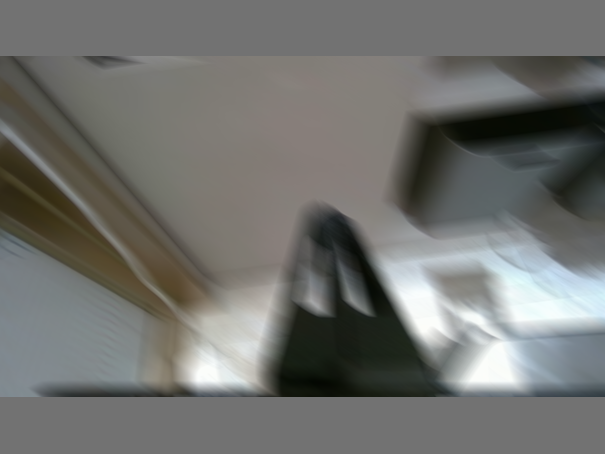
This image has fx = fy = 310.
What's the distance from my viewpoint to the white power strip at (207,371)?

0.682 meters

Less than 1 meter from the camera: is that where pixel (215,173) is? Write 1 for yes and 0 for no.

1

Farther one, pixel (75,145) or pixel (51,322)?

Pixel (51,322)

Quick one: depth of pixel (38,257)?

0.387 meters

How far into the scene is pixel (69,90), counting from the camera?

0.313 meters

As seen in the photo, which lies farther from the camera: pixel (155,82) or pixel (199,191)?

Pixel (199,191)

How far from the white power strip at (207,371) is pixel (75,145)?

0.535 meters

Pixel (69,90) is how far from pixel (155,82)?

0.086 meters

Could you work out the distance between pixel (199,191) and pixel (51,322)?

0.258 meters

